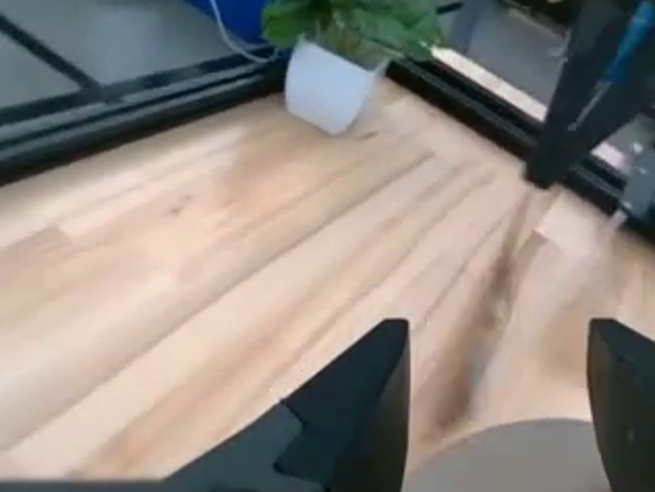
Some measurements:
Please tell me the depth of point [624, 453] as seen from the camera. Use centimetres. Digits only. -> 8.3
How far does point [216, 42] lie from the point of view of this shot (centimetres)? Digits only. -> 264.0
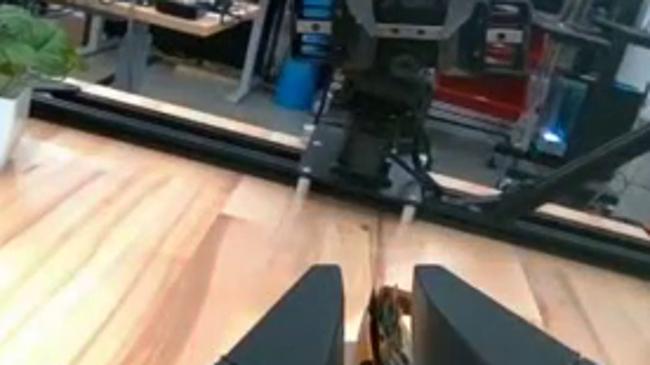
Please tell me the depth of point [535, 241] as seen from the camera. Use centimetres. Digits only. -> 76.9
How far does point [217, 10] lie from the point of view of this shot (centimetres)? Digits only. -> 217.0
